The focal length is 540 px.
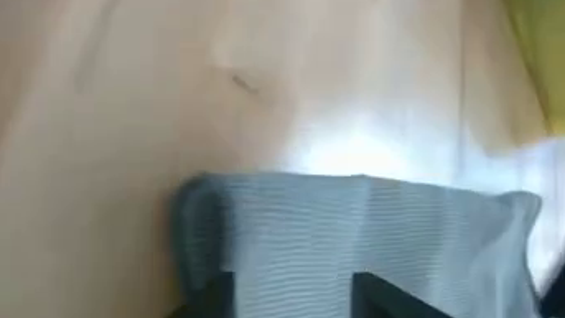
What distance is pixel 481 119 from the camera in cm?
35.4

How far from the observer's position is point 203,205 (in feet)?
0.485

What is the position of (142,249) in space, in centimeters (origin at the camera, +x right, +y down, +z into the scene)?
(-3.6, 2.3, 13.4)

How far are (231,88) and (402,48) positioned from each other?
0.134 metres

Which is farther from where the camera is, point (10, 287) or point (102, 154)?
point (102, 154)

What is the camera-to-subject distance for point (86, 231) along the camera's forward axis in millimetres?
122

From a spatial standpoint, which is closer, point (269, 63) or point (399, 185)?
point (269, 63)

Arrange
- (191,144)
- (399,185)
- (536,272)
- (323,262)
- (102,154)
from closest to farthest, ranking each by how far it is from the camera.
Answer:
(102,154)
(191,144)
(323,262)
(399,185)
(536,272)

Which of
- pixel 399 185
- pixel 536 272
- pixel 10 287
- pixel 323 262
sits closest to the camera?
pixel 10 287

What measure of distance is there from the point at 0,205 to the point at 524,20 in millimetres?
440

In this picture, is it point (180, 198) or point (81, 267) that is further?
point (180, 198)

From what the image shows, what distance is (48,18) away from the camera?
0.126 m

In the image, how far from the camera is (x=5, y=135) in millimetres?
112

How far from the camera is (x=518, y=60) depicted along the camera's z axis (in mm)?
445

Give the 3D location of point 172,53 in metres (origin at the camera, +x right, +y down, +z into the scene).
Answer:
(-0.032, -0.030, 0.154)

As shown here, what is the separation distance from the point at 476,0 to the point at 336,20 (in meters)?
0.197

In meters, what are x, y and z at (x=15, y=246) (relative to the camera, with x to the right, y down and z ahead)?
(-0.056, 0.018, 0.109)

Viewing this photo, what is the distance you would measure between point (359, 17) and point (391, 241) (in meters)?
0.100

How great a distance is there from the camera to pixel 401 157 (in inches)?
10.03

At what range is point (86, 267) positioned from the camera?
121mm

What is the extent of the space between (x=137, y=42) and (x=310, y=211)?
0.079 metres

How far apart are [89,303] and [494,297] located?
0.260 meters

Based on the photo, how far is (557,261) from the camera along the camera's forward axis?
449 mm
